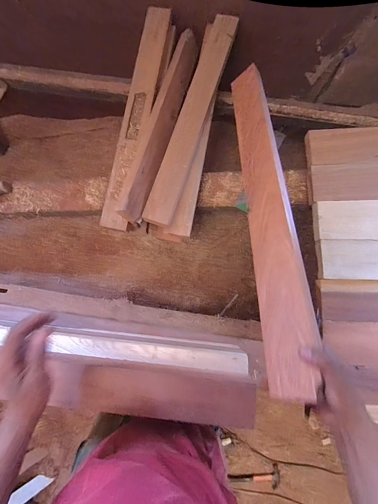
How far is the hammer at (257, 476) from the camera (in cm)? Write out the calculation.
Edge pixels: (230, 482), (279, 469)
Actual size across the view ≈ 25.9 cm
Size in the image = √((279 - 230)² + (482 - 469)²) = 51 px
Focal length ≈ 230 px
Distance = focal length · actual size / size in the image = 230 · 25.9 / 51 = 116.8 cm
